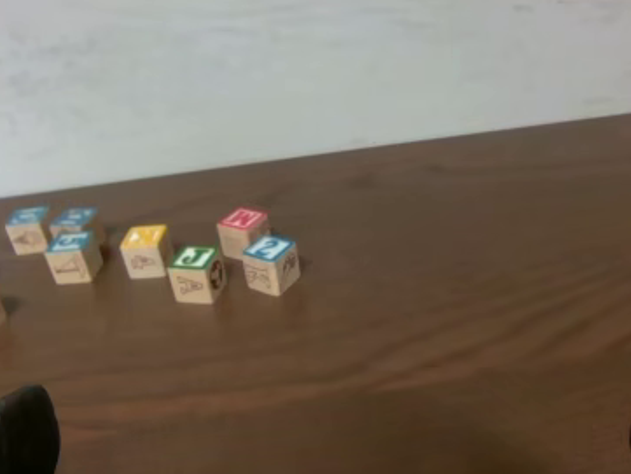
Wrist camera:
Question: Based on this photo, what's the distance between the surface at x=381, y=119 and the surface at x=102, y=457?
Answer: 44.7 cm

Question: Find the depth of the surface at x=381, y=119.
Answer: Roughly 62.8 cm.

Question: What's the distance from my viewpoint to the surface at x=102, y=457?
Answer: Maybe 30.8 cm.

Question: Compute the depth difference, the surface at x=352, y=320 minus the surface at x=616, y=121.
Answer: That's about -26.0 cm.

